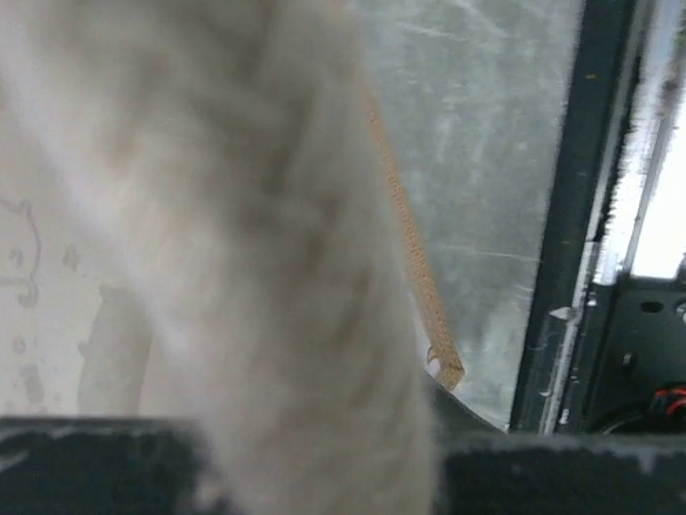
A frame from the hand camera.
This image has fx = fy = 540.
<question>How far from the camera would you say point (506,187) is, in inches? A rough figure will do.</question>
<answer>10</answer>
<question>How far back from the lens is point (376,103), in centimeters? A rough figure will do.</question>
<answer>25</answer>
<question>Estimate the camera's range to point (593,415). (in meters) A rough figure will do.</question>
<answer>0.29</answer>
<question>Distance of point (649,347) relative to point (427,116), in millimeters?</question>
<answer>166</answer>
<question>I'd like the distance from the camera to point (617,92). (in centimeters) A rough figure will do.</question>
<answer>24</answer>
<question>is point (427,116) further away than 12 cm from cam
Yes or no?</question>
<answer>yes</answer>
